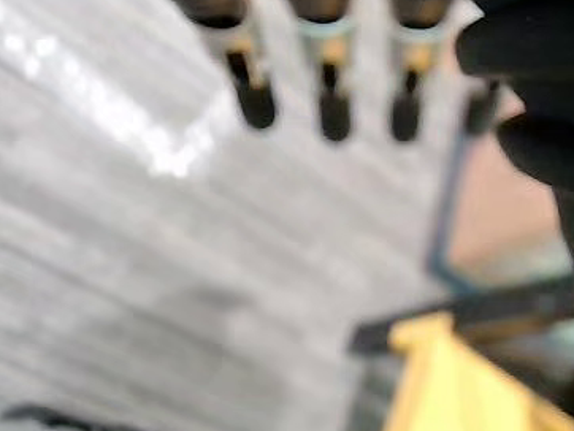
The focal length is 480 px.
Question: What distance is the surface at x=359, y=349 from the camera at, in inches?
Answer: 25.0 in.

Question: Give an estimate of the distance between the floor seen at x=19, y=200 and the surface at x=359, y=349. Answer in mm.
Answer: 427 mm.

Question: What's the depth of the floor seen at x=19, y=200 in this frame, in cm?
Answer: 54.6 cm.

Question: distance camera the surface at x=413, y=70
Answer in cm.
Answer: 14.9 cm.

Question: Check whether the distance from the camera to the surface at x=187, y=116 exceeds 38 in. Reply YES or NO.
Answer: NO.

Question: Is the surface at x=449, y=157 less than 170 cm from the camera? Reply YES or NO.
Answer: YES.

